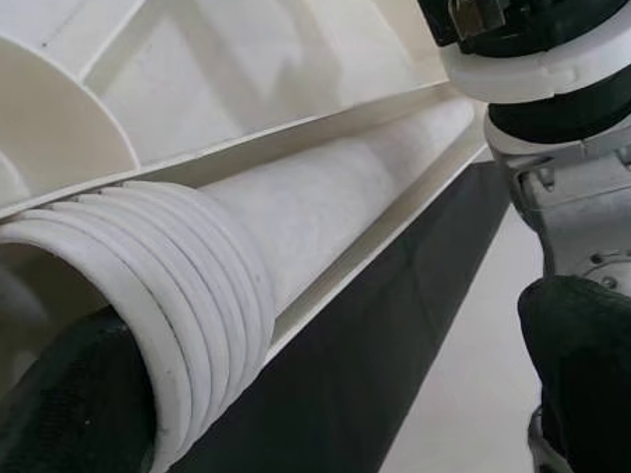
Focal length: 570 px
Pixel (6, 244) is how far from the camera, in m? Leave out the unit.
0.082
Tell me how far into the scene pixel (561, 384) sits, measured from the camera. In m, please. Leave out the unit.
0.082
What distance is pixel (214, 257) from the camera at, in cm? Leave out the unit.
9.1
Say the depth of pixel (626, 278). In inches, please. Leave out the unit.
8.0
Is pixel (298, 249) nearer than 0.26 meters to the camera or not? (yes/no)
Yes.
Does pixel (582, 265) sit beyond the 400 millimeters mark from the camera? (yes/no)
No.
